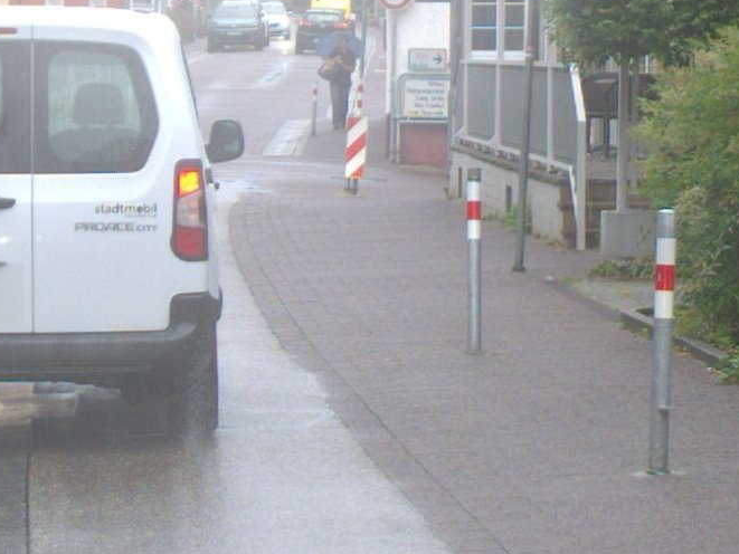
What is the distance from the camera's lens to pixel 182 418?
50.6ft

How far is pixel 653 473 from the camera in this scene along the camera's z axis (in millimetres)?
14546

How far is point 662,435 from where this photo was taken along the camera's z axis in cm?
1594

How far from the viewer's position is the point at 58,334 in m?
15.0

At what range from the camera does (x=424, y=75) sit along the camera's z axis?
58778 millimetres

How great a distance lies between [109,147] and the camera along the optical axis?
49.3 feet

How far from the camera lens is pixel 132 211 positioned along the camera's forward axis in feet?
49.3

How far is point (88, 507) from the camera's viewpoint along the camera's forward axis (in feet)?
46.3
